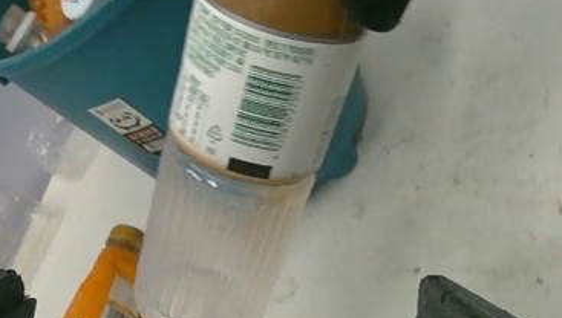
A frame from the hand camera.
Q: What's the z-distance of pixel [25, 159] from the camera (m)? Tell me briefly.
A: Close to 0.80 meters.
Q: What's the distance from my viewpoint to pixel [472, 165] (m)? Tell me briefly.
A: 0.52 meters from the camera.
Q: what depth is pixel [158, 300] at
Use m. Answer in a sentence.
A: It's about 0.23 meters away.
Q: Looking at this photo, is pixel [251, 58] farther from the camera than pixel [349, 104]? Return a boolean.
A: false
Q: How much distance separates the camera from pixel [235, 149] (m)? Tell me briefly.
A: Around 0.20 meters.
